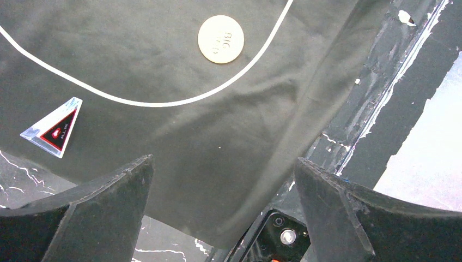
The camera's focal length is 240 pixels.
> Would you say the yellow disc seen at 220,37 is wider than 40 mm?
yes
